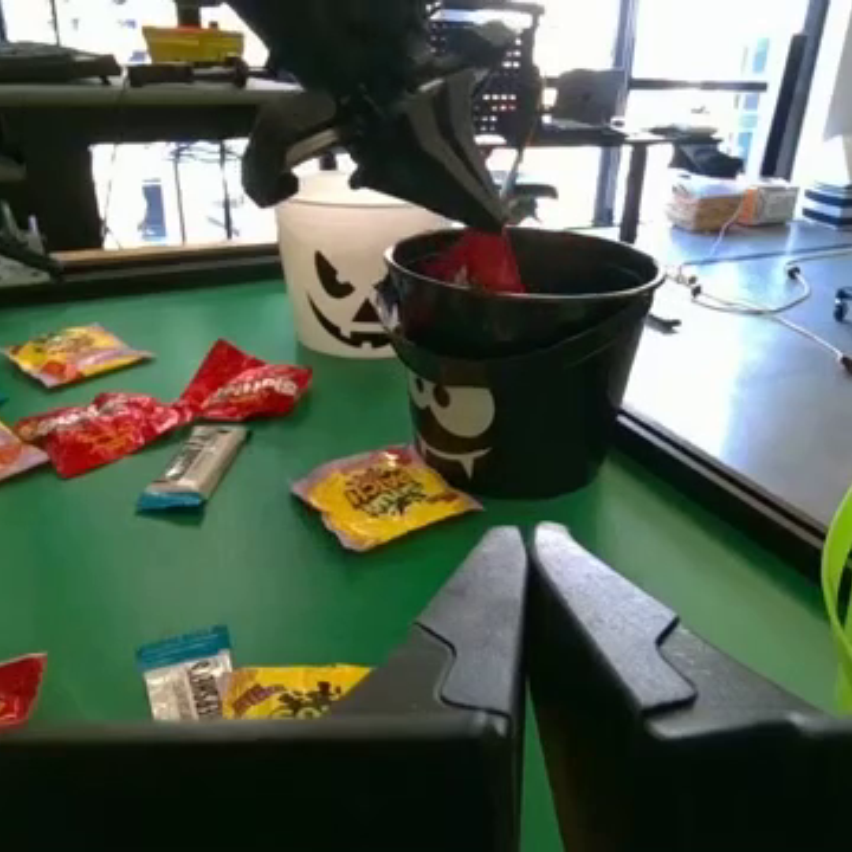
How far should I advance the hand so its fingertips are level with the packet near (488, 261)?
318 millimeters
